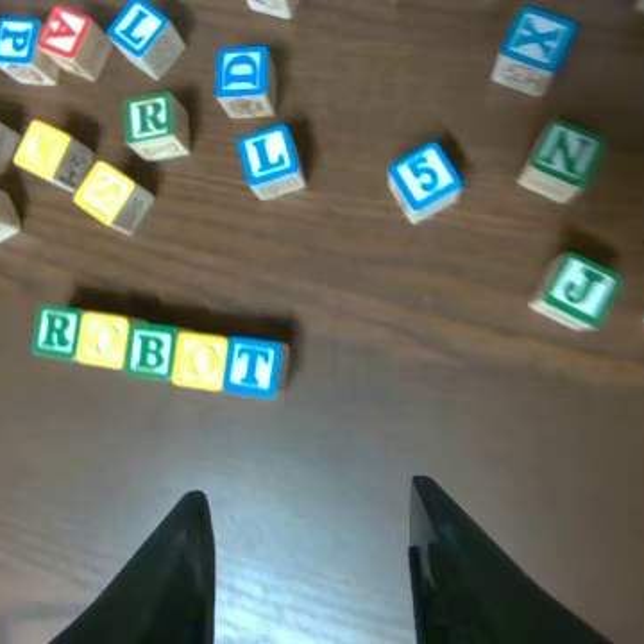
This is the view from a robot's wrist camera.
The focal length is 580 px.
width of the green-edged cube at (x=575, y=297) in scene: 0.036 m.
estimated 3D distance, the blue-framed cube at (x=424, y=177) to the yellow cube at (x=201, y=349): 0.155 m.
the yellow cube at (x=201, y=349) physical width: 0.028 m.
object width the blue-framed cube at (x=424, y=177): 0.036 m.
